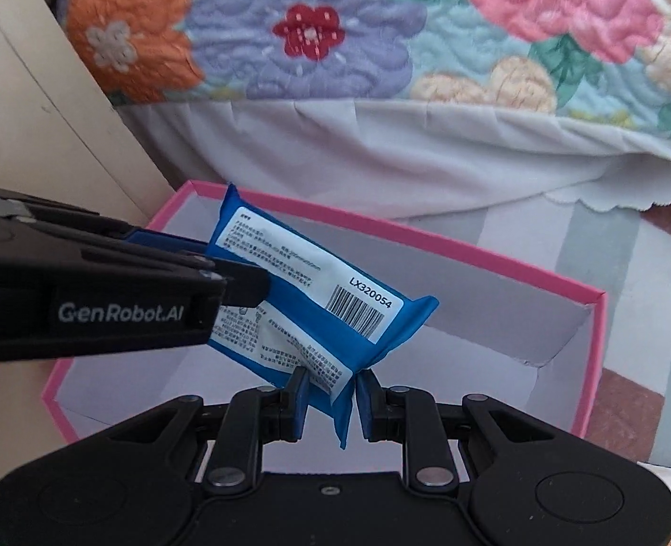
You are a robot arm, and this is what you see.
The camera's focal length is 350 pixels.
Could you estimate how far the spot at pixel (x=243, y=162) is from the camera? [cm]

Maybe 30.2 cm.

Quick one: depth of the spot at pixel (x=518, y=169)? [cm]

Looks like 24.7 cm.

Can you measure the spot at pixel (x=258, y=77) to the spot at pixel (x=243, y=162)? [cm]

Roughly 8.9 cm.

Which is further off, the spot at pixel (x=536, y=130) or the spot at pixel (x=550, y=37)?

My answer is the spot at pixel (x=536, y=130).

Hey, which is nearer the camera, the spot at pixel (x=565, y=456) or the spot at pixel (x=258, y=77)?

Should be the spot at pixel (x=565, y=456).

Straight-line distance, the spot at pixel (x=116, y=281) to the spot at pixel (x=536, y=130)? [cm]

Around 26.5 cm, point to point.

So how far away from us is the spot at pixel (x=116, y=281) in this picture? [cm]

The depth is 6.1 cm.

